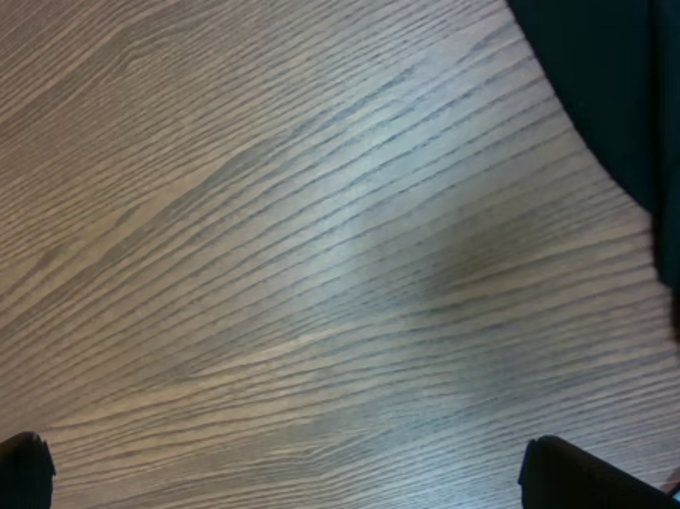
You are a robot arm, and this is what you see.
pre-approach gripper alignment for the black garment at x=679, y=140: right by 177 mm, up by 34 mm
TCP to the black garment at x=679, y=140 along tool axis: 160 mm
